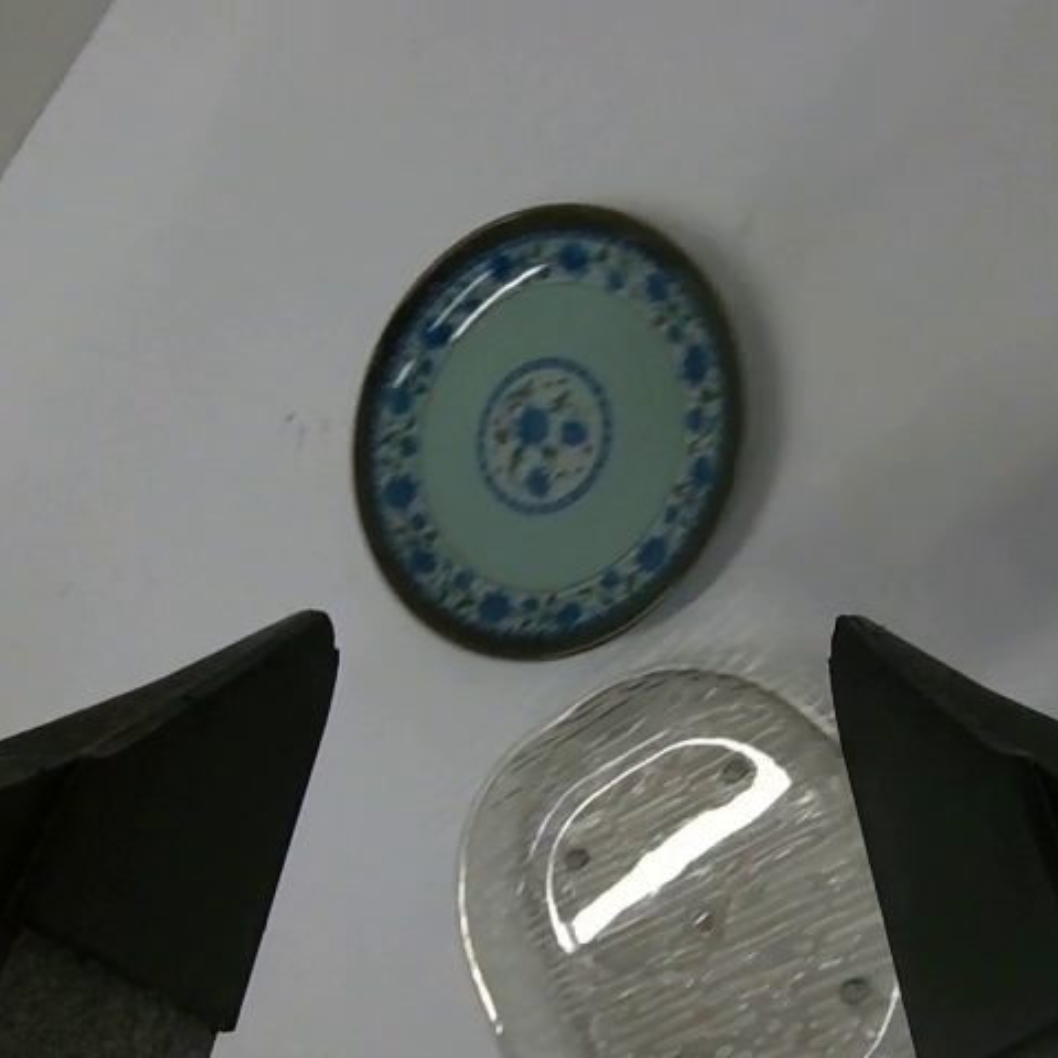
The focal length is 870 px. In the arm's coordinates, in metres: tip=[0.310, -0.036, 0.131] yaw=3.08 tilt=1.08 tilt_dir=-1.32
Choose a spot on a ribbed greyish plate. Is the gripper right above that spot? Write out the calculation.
Ribbed greyish plate: pixel (668, 902)
Spot straight below the gripper: (798, 634)
Error right in the image ≈ -0.042 m
Error up in the image ≈ -0.081 m
Image right, in the arm's axes = (cos(yaw), sin(yaw)) = (cos(3.08), sin(3.08)) = (-0.998, 0.062)
Image up, in the arm's axes = (-sin(yaw), cos(yaw)) = (-0.062, -0.998)
Move = error right × image right + error up × image up = -0.042 × (-0.998, 0.062) + (-0.081) × (-0.062, -0.998) = (0.047, 0.078) m
New position = tip + move = (0.310, -0.036) + (0.047, 0.078) = (0.357, 0.042) m
Length of the move = √(0.047² + 0.078²) = 0.091 m
Lined up (within 0.02 m)? 0.091 ≥ 0.02, so no
